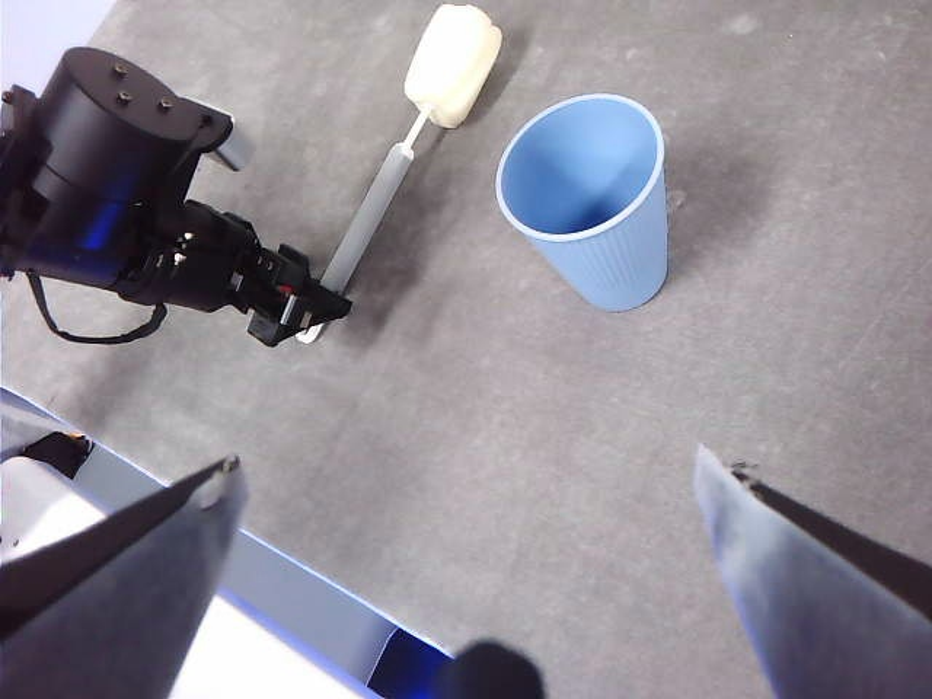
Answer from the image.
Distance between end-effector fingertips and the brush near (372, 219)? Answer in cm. 38.4
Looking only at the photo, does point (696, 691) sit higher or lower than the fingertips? Lower
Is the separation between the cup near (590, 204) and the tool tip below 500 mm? Yes
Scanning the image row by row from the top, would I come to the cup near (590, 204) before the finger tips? Yes
